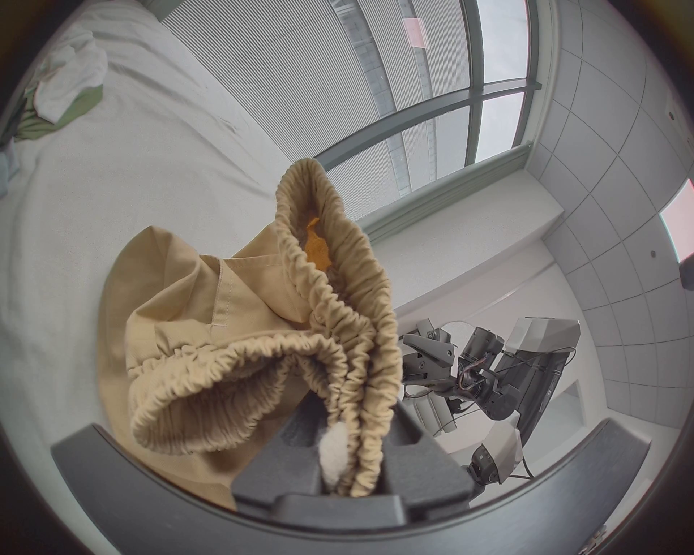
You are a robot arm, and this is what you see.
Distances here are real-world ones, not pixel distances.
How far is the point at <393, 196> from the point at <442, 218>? distance from the point at <393, 196> to the point at <442, 218> is roughly 0.67 m
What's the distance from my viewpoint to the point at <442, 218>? The z-distance from the camera to the point at <442, 218> is 1.90 m.
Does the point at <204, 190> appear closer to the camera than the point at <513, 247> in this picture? Yes.
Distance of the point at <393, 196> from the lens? The camera's distance to the point at <393, 196> comes out to 1.70 m.
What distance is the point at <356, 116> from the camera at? The point at <356, 116> has a depth from the camera of 1.03 m.
